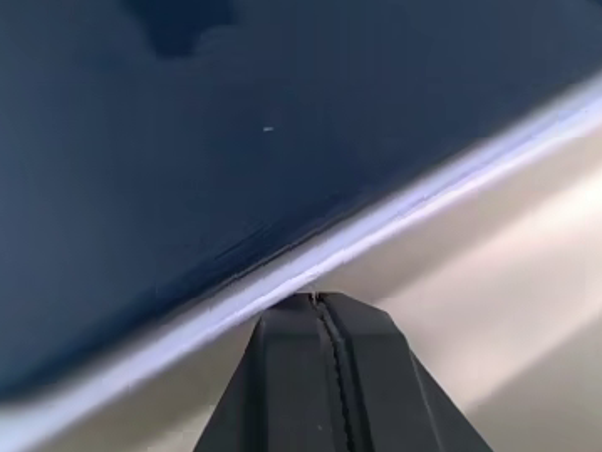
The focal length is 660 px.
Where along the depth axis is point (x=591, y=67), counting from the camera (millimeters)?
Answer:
114 mm
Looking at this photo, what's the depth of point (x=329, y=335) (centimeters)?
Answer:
7.9 cm
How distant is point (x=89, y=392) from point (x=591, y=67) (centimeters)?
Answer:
9.5 cm
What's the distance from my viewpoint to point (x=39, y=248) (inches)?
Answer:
3.5 in
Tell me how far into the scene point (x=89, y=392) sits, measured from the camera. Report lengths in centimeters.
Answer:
8.9 cm
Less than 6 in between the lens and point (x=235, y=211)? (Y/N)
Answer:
Y
